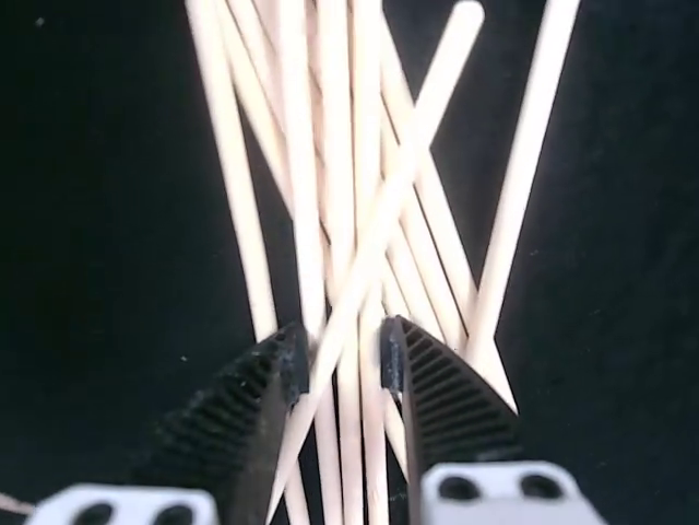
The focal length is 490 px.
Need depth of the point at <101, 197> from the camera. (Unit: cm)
11.5 centimeters
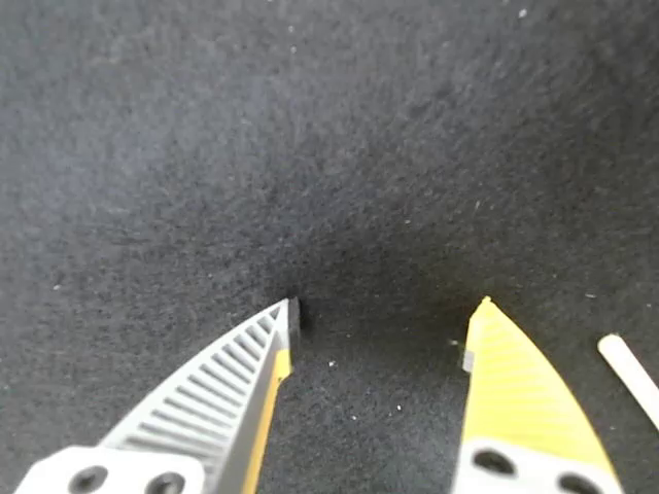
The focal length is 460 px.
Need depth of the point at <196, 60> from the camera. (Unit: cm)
7.3 centimeters
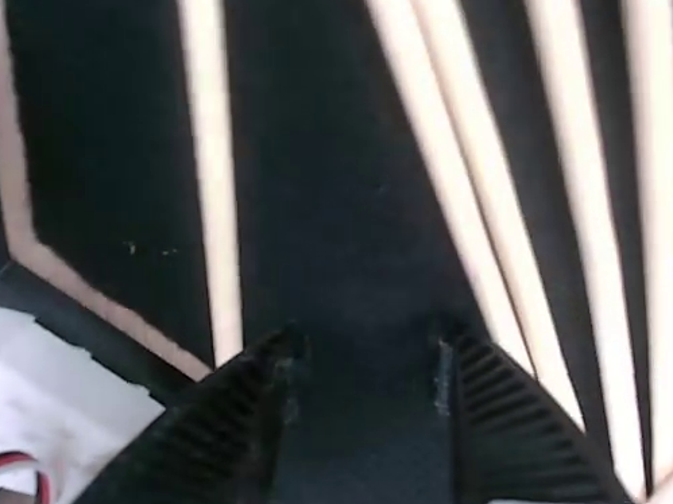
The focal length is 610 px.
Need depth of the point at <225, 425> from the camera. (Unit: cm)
10.2 centimeters
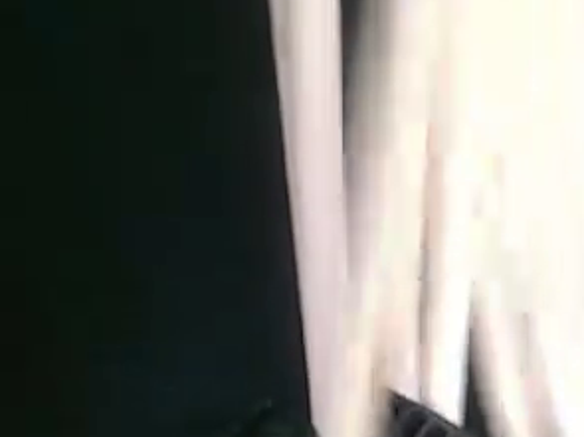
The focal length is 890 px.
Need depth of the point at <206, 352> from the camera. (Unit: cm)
13.0 centimeters
